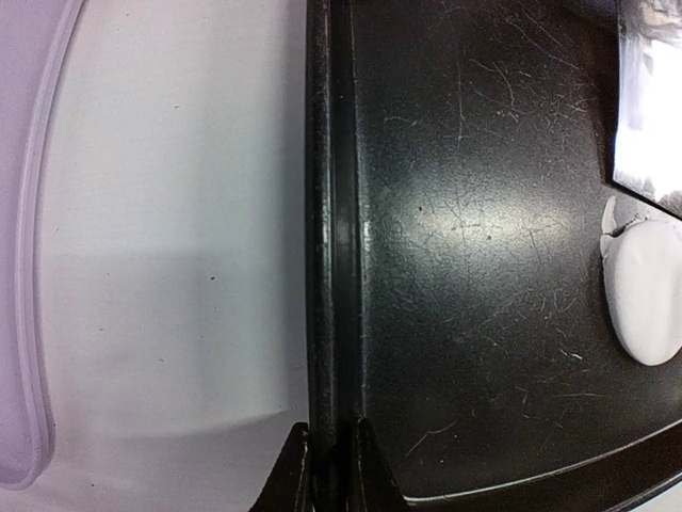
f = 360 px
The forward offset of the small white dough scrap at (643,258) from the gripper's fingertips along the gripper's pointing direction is 0.033 meters.
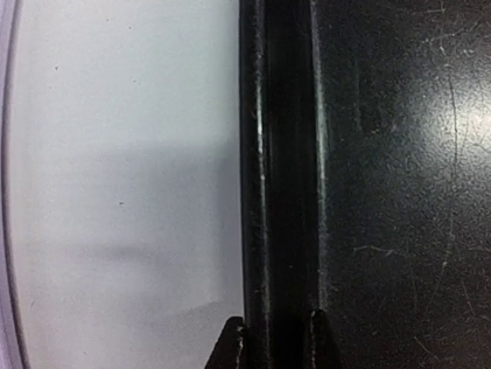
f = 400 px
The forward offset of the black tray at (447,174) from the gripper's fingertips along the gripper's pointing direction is 0.022 meters.
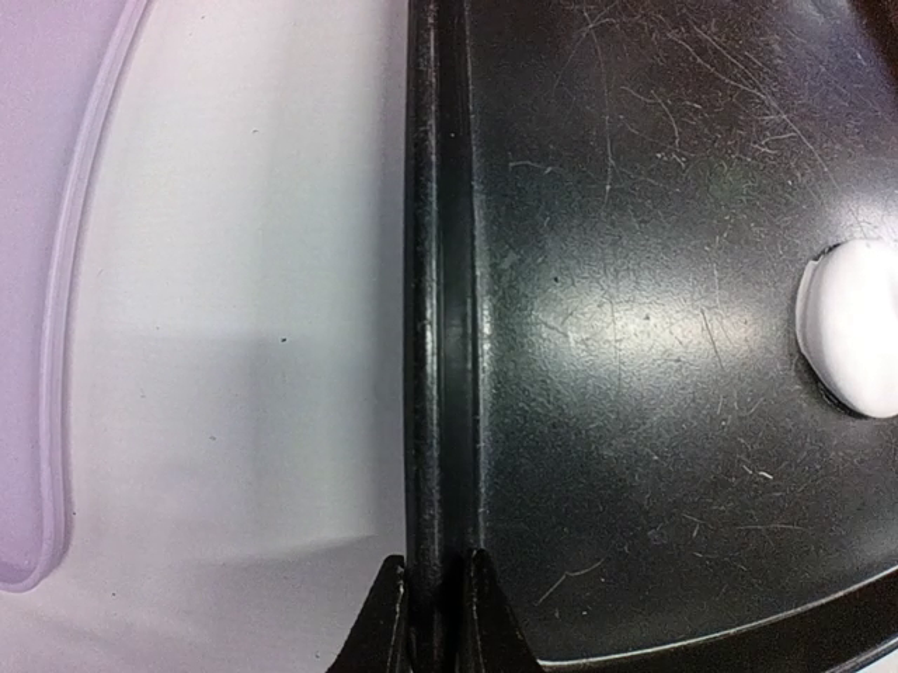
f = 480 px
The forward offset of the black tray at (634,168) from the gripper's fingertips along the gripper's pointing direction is 0.058 meters.
